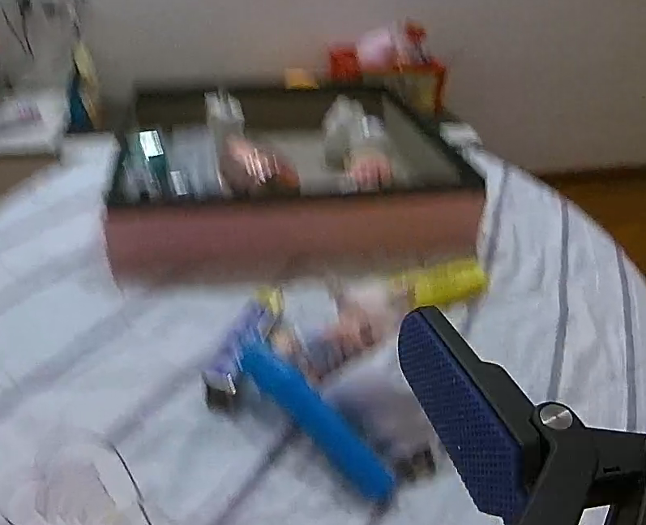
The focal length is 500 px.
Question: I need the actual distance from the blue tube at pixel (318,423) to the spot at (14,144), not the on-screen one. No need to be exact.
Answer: 112 cm

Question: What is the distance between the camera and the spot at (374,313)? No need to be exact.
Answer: 26 cm

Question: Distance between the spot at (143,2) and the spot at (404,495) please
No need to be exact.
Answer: 140 cm

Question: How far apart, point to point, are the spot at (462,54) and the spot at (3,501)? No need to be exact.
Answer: 174 cm

